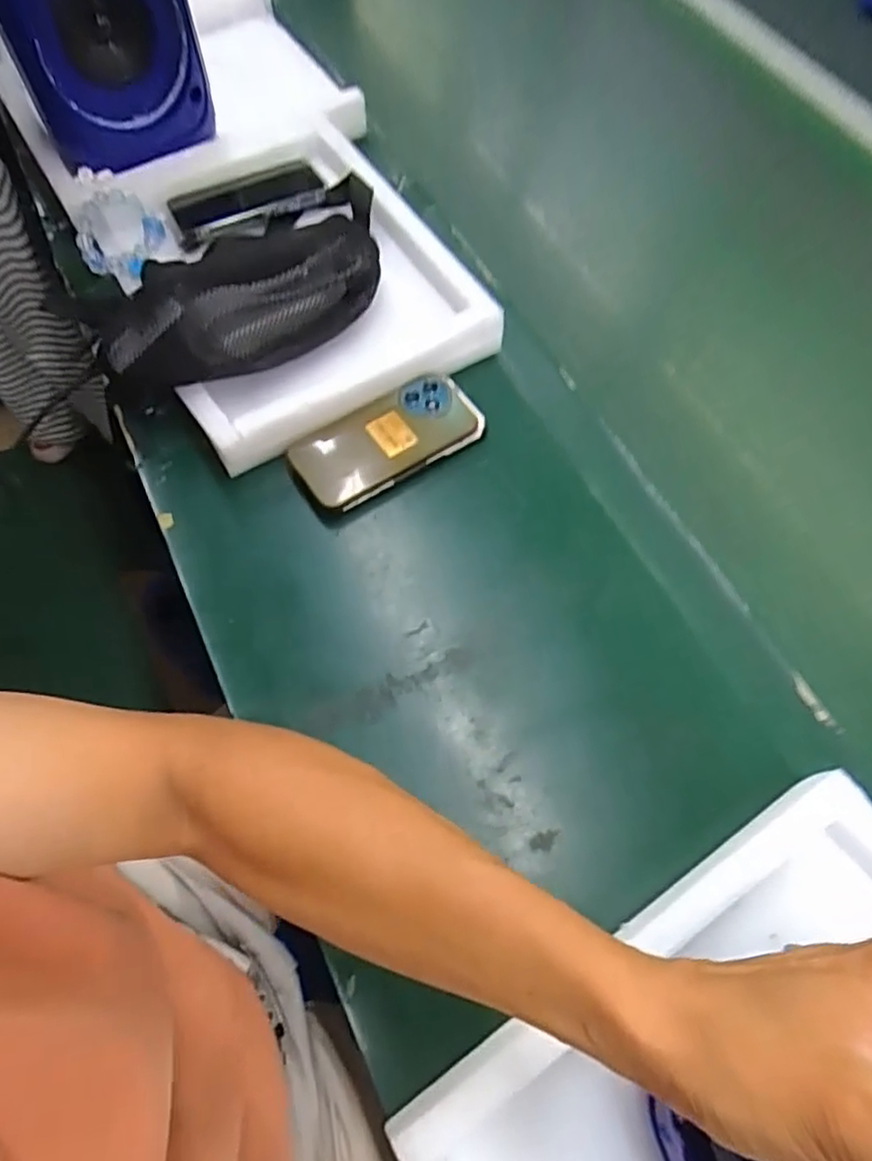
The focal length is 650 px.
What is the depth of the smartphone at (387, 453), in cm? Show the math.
Opposite edges: (304, 489), (470, 399)
True size parallel to the image plane: about 16.3 cm
Apparent size = sqrt((470 - 304)^2 + (489 - 399)^2) = 189 px
Depth = focal length * true size / apparent size = 650 * 16.3 / 189 = 56.1 cm
